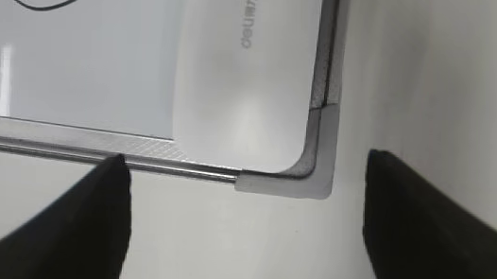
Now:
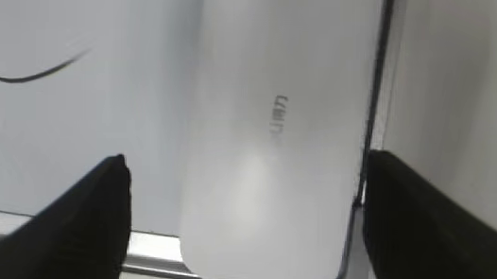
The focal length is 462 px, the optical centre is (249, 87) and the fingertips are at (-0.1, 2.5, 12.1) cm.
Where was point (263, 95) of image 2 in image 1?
out of view
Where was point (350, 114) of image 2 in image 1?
[307, 11]
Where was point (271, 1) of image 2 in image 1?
out of view
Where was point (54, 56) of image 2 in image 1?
out of view
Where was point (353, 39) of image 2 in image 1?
out of view
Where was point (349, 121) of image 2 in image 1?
[307, 17]
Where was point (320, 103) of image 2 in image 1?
[284, 1]
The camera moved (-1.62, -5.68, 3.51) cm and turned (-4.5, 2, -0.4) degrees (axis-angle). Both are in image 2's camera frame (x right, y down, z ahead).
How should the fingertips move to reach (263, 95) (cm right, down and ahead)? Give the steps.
In image 1: out of view, so can't triangulate
Depth: about 15.8 cm
Right of the camera = (x - centre x) * depth / focal length = (263 - 249) * 15.8 / 462 = 0.5 cm
Down from the camera = (y - centre y) * depth / focal length = (95 - 87) * 15.8 / 462 = 0.3 cm
Offset = (right, down, depth) - fingertips = (0.5, 0.3, 15.8) - (-0.1, 2.5, 12.1) = (0.6, -2.2, 3.7) cm
If I closed now, would that point be between the fingertips? no
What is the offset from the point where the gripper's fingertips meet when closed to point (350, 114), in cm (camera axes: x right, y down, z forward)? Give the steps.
In image 1: (307, 11)
Lens distortion: small
Corrected for the turn = (307, 11) rotated by (4.5, -2, 0.4) degrees = (292, -26)
Shift in y = -26 - 114 = -140 px
Pixels from centre = -26 - 87 = -113 px
Depth = (focal length * move down - pixels from centre * move ahead) / shift = (462 * (-5.68) - (-113) * 3.51) / (-140) = (-2624.16 - (-396.63)) / (-140) = -2227.53 / (-140) = 15.9 cm
Right of the camera = (x - centre x) * depth / focal length = (350 - 249) * 15.9 / 462 = 3.5 cm
Down from the camera = (y - centre y) * depth / focal length = (114 - 87) * 15.9 / 462 = 0.9 cm
Offset = (right, down, depth) - fingertips = (3.5, 0.9, 15.9) - (-0.1, 2.5, 12.1) = (3.6, -1.6, 3.8) cm
If I closed now, would that point be between the fingertips? no
